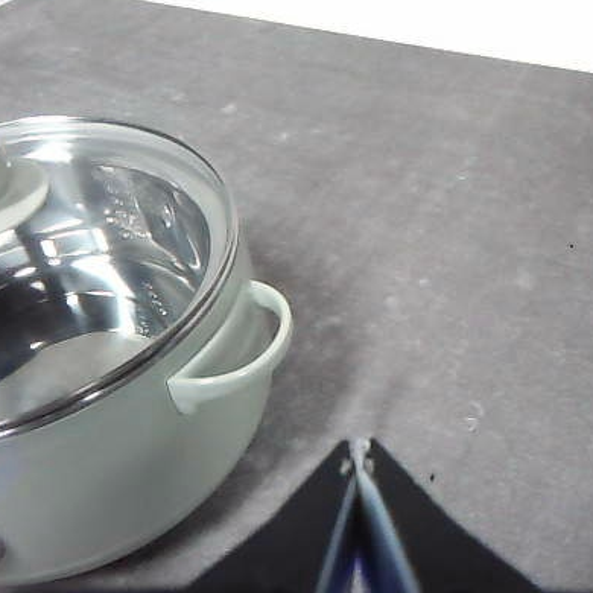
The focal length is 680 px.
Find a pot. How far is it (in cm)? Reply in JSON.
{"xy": [88, 450], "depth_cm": 29.1}
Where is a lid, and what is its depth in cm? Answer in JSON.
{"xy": [26, 297], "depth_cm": 44.4}
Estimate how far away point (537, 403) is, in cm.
42.9
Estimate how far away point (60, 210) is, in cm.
41.9
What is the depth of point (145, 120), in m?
0.684
